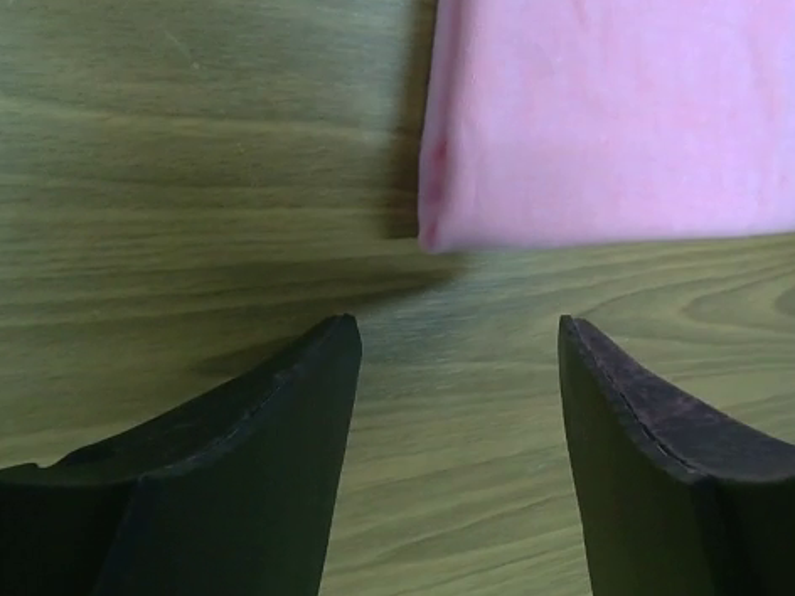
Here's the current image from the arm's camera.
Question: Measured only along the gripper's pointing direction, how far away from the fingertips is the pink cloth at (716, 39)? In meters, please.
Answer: About 0.064 meters along the axis.

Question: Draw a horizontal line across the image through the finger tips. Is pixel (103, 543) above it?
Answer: No.

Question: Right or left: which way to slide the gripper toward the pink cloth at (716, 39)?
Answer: Confirmed: right.

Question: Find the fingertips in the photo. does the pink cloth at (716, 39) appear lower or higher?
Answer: In the photo, the pink cloth at (716, 39) appears higher than the fingertips.

